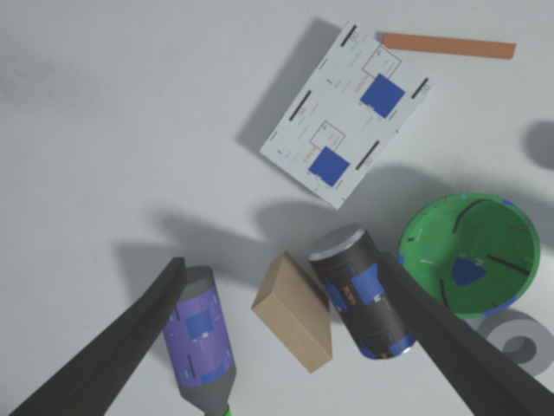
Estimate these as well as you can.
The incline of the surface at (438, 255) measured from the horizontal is 0 deg.
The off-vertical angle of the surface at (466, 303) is 19 deg.
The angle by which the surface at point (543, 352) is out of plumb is 90 deg.
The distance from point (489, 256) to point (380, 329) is 0.136 m.
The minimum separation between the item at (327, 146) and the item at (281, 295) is 0.074 m.
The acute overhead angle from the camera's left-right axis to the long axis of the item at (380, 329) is 60 deg.
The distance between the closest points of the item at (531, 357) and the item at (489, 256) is 0.042 m.
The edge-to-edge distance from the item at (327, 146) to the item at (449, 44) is 0.006 m.
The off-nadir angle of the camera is 13 deg.
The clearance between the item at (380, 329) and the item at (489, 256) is 0.008 m.
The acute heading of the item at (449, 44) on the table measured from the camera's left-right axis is 7 deg.
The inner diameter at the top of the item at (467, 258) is 0.109 m.
